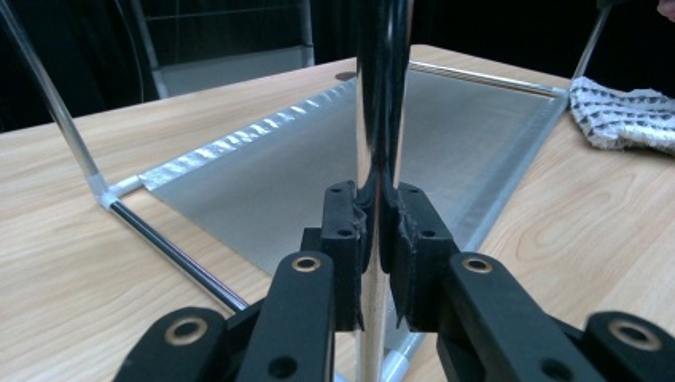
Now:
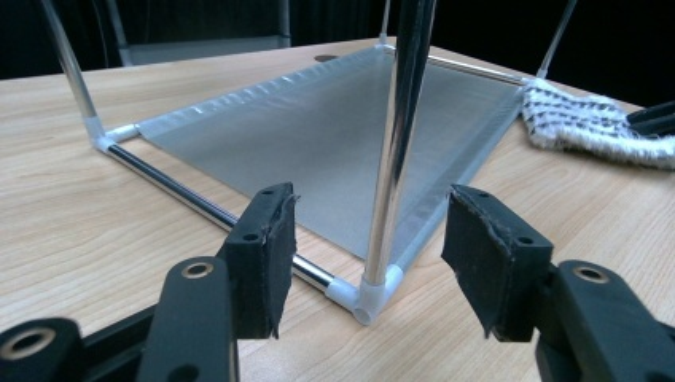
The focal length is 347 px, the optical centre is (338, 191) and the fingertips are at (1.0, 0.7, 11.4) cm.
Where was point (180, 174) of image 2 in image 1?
[176, 231]
